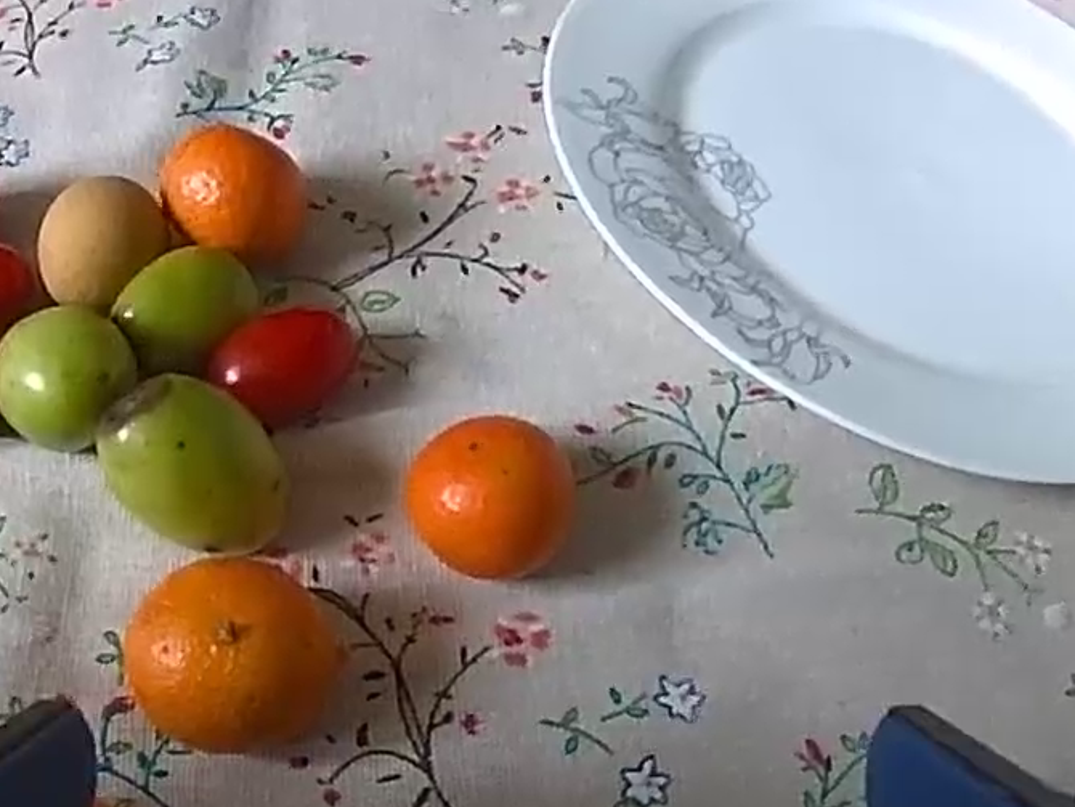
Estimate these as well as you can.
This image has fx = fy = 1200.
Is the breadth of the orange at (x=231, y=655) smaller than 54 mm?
Yes.

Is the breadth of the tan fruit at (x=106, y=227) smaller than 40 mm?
Yes.

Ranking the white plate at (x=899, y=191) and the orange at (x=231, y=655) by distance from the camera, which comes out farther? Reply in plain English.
Between the white plate at (x=899, y=191) and the orange at (x=231, y=655), the one lying at greater depth is the white plate.

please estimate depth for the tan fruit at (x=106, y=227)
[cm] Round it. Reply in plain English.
The depth of the tan fruit at (x=106, y=227) is 24 cm.

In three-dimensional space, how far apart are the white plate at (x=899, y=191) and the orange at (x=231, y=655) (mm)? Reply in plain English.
The 3D distance between the white plate at (x=899, y=191) and the orange at (x=231, y=655) comes to 214 mm.

